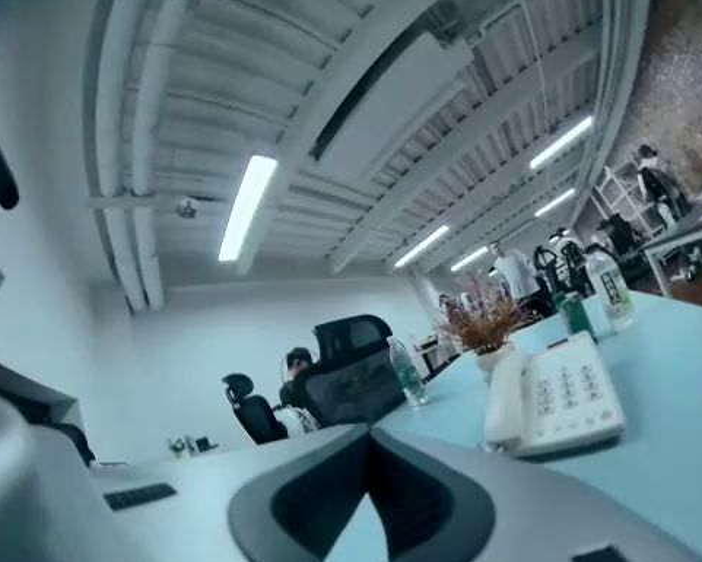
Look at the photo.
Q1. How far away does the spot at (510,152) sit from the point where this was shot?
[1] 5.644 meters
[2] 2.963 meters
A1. [2]

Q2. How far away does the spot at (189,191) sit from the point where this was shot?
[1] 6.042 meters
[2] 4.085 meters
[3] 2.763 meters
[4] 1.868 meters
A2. [4]

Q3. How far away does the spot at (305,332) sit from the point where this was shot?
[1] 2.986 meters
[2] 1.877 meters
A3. [1]

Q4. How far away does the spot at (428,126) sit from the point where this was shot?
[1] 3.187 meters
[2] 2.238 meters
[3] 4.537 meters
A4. [2]

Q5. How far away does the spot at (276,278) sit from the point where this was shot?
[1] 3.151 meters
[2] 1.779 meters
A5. [1]

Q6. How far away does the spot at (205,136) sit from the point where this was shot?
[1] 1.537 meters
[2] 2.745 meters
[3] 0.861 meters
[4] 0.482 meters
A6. [1]

